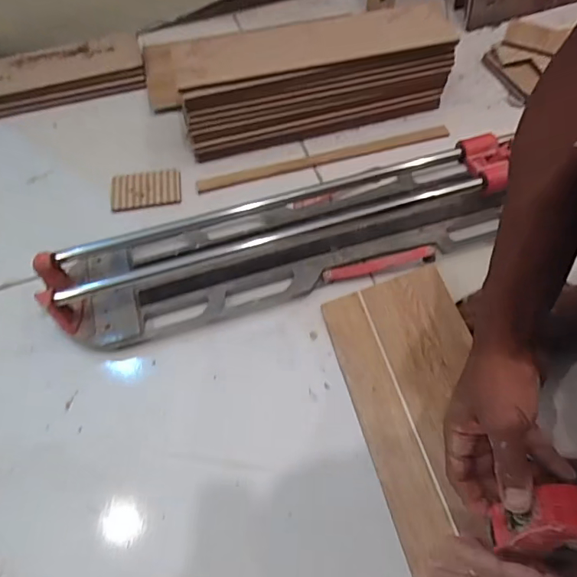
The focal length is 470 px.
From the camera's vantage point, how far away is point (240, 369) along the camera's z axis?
55.0 cm

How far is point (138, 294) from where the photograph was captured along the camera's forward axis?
1.883ft

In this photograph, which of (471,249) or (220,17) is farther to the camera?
(220,17)

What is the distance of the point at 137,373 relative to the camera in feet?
1.804

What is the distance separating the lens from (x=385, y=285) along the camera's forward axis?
0.566 m

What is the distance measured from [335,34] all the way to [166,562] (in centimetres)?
70.7

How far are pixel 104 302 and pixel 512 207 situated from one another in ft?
1.483

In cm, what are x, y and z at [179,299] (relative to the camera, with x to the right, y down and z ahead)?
(-13.5, 1.4, 58.0)

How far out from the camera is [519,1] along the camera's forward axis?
0.872m

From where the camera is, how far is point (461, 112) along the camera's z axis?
0.756 metres

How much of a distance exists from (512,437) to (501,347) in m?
0.066

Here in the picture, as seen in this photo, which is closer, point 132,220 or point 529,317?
point 529,317

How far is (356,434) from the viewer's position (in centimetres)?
50.9

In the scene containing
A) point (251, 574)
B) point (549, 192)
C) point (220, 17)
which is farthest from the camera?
point (220, 17)

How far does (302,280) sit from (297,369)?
11.2cm

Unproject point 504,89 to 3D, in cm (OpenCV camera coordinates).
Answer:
(36.1, -33.1, 78.0)

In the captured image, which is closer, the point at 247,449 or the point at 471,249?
the point at 247,449

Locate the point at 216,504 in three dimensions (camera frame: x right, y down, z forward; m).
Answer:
(-0.073, 0.222, 0.480)

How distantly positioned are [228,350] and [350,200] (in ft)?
0.870

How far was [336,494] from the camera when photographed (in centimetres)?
48.1

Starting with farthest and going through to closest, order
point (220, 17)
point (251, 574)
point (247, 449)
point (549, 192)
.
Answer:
point (220, 17), point (247, 449), point (251, 574), point (549, 192)

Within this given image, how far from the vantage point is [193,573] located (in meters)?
0.451

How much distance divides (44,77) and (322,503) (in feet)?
2.586
